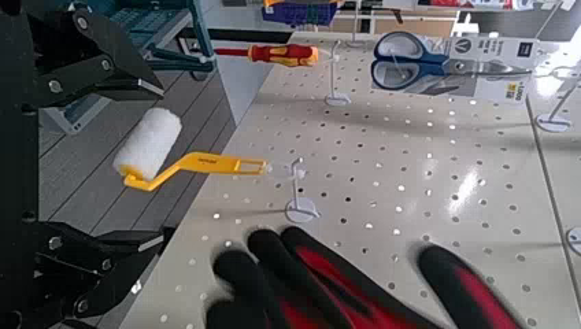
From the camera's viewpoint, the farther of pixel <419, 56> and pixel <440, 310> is pixel <419, 56>.
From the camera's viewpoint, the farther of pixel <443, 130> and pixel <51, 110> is pixel <443, 130>.
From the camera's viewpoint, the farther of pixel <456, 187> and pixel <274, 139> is pixel <274, 139>.
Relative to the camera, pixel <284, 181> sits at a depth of 37 centimetres.
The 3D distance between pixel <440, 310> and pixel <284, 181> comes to 21 centimetres.
